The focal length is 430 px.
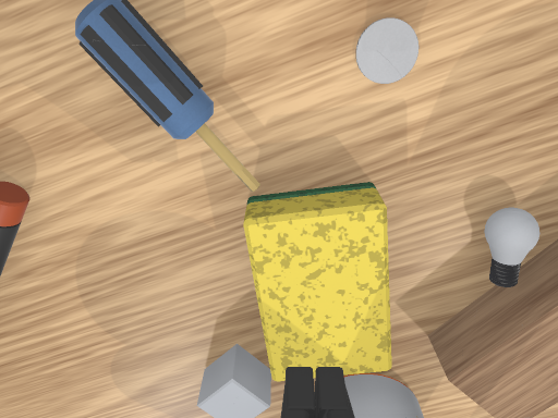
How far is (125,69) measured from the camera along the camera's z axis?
0.147 m

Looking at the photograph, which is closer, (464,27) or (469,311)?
(464,27)

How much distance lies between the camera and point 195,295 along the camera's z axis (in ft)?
0.697

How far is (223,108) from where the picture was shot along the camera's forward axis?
0.174 meters

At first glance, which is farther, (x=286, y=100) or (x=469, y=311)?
(x=469, y=311)

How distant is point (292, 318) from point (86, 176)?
0.357 ft

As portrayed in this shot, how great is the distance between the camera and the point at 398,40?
0.531 ft

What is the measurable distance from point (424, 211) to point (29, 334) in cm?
20.8

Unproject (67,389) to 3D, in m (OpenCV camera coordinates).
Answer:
(-0.118, 0.101, 0.239)

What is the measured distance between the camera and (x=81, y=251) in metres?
0.202

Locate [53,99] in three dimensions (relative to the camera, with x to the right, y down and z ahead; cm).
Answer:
(-9.1, -4.4, 17.3)

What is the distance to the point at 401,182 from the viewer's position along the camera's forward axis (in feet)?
0.616

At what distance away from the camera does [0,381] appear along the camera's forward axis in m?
0.237

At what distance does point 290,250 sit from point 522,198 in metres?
0.108

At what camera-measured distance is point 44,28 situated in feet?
0.532

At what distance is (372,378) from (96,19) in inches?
8.06
